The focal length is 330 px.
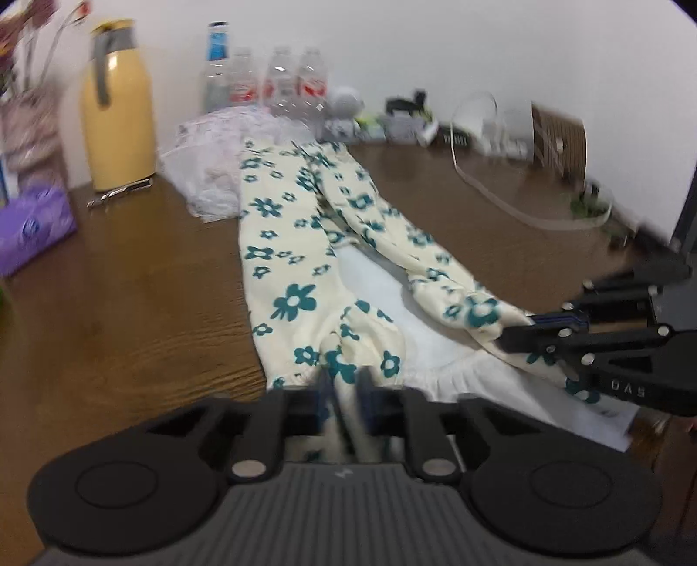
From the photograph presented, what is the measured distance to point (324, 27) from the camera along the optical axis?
20.85 inches

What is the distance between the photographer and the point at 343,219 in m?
0.31

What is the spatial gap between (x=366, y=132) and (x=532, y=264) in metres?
0.53

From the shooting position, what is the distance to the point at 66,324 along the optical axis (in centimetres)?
18.1

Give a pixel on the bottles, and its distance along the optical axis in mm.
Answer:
(279, 83), 550 mm

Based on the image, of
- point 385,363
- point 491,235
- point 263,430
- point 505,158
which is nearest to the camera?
point 263,430

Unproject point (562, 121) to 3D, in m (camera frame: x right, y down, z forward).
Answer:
(0.676, -0.517, 0.727)

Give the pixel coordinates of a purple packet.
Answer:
[33, 222]

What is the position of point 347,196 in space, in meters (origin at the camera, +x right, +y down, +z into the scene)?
(0.006, -0.099, 0.334)

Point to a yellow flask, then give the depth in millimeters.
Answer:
[119,109], 366 millimeters

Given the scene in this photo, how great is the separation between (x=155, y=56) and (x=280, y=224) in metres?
0.51

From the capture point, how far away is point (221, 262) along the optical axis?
0.840 ft

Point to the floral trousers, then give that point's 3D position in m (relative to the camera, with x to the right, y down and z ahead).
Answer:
[288, 244], at (-0.042, -0.037, 0.256)

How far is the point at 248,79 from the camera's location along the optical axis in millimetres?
512

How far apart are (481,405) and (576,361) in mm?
119

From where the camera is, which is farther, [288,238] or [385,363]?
[288,238]

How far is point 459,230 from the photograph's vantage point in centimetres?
33.1

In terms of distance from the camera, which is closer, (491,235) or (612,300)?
(612,300)

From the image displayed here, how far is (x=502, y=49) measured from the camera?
25.89 inches

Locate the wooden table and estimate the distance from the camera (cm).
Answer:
[131,296], 21.3 cm

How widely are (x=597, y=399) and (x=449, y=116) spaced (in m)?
0.83

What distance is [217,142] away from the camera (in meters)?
0.36
